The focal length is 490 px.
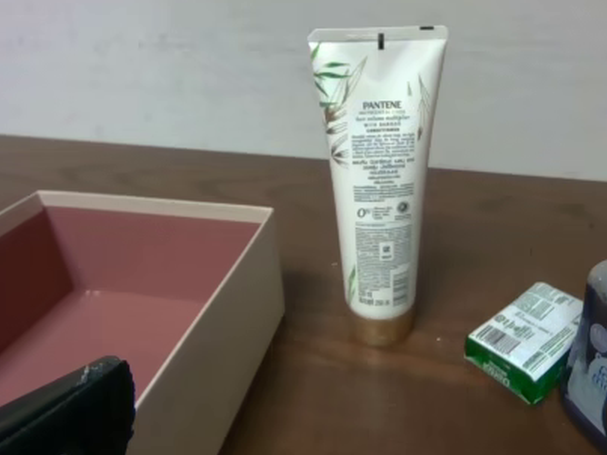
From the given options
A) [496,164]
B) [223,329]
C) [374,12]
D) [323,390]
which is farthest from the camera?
[496,164]

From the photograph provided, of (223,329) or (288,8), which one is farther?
(288,8)

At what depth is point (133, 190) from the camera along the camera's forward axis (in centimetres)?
59.7

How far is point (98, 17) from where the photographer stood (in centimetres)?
64.8

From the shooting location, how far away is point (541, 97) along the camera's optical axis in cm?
50.9

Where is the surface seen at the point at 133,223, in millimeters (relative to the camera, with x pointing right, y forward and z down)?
(-125, 381, -3)

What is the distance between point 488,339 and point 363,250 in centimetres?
9.9

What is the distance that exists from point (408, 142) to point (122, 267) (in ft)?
0.83

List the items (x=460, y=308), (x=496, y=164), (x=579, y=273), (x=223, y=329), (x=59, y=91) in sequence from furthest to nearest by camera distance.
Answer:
(x=59, y=91) > (x=496, y=164) > (x=579, y=273) > (x=460, y=308) > (x=223, y=329)

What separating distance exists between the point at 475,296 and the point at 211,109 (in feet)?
1.42

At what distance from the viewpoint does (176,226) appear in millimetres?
371

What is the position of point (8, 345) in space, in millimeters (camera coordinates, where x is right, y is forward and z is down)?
(-209, 375, 84)

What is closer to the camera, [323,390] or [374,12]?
[323,390]

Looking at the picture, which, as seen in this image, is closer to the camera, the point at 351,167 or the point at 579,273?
the point at 351,167

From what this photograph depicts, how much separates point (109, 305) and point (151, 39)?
377 mm

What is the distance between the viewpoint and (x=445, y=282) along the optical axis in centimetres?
40.1

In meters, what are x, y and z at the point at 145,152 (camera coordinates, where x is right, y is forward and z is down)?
(-0.215, 0.703, -0.103)

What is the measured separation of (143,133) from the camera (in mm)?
720

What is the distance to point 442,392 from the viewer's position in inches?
11.98

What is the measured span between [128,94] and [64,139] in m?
0.15

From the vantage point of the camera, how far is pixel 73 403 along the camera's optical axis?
0.269ft

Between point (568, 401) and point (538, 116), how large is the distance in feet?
1.16

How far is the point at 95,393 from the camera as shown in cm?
8.8
